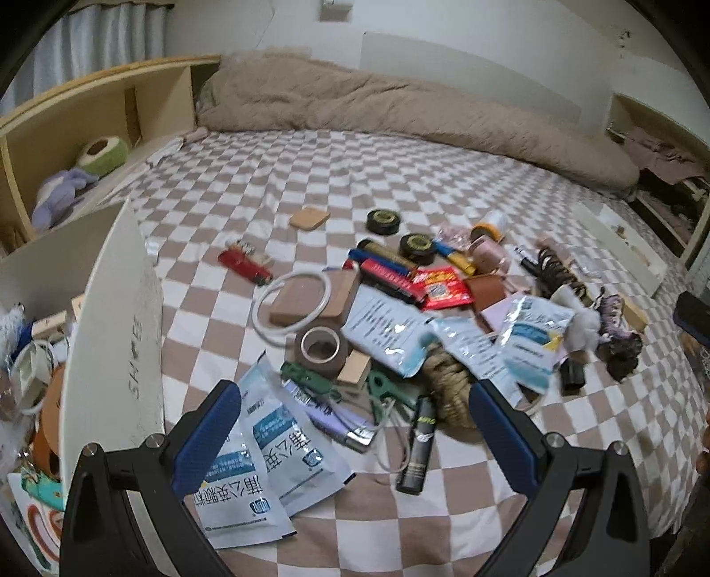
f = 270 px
In this wrist-camera shot, is the red packet to the right or the left of the tape roll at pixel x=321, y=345? right
In terms of width, is the tape roll smaller than 0.03 meters? Write 1 for yes and 0 for no. 0
